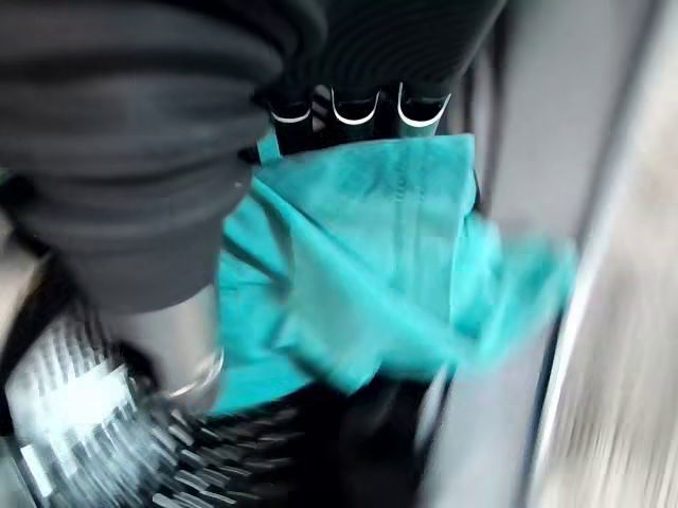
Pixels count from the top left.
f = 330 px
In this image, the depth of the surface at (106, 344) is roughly 3.3 inches.
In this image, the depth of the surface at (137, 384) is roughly 3.6 inches.
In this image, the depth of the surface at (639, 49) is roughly 7.1 inches.
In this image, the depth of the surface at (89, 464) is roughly 3.6 inches.
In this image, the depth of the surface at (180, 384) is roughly 3.4 inches.
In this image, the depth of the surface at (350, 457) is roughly 4.7 inches.
